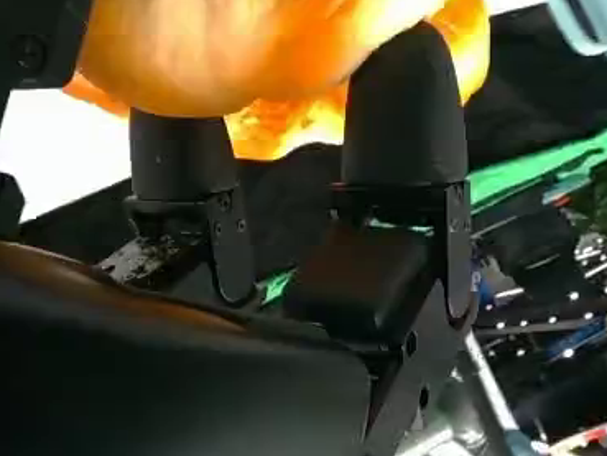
Question: At what distance from the camera does pixel (84, 140) appear? Reply in plain English.
Answer: That's 0.41 metres.

Question: Camera-wise, pixel (518, 260) or pixel (584, 79), which is closer? Reply in plain English.
Answer: Pixel (584, 79), it seems.

Question: Does the camera see pixel (522, 307) at a greater distance than pixel (494, 165)? Answer yes or no.
Answer: Yes

Question: How far is pixel (556, 395) from me, looking through this camera? Reply in plain English.
Answer: That's 4.62 metres.

